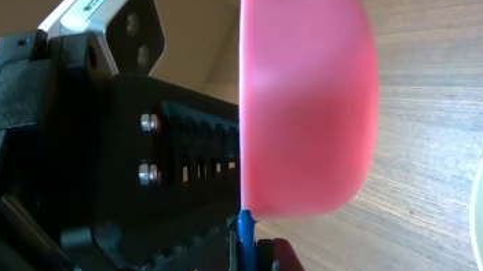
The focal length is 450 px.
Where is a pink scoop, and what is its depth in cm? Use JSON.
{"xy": [307, 51], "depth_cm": 9.0}
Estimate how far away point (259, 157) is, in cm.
8.9
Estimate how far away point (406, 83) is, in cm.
49.0
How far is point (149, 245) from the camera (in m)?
0.13
